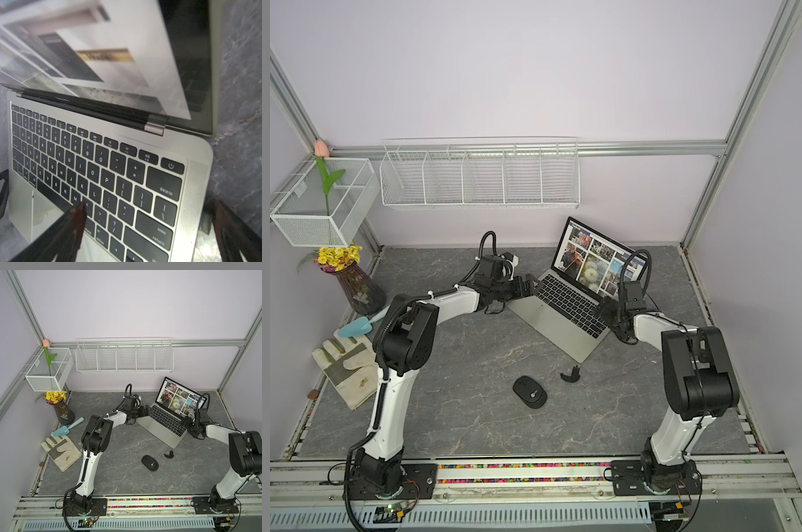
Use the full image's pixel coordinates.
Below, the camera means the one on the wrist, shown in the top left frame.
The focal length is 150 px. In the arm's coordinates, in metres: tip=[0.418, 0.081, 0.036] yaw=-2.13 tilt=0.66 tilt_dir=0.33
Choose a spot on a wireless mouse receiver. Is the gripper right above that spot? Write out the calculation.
Wireless mouse receiver: pixel (205, 223)
Spot straight below the gripper: (158, 200)
Gap right in the image ≈ 0.032 m
Gap up in the image ≈ -0.010 m
Image right, in the arm's axes = (cos(yaw), sin(yaw)) = (cos(-2.13), sin(-2.13)) = (-0.531, -0.848)
Image up, in the arm's axes = (-sin(yaw), cos(yaw)) = (0.848, -0.531)
Move = gap right × image right + gap up × image up = 0.032 × (-0.531, -0.848) + (-0.010) × (0.848, -0.531) = (-0.025, -0.022) m
Target = tip + move = (0.418, 0.081) + (-0.025, -0.022) = (0.393, 0.059) m
Length of the move = √((-0.025)² + (-0.022)²) = 0.033 m
Lined up (within 0.02 m)? 0.033 ≥ 0.02, so no
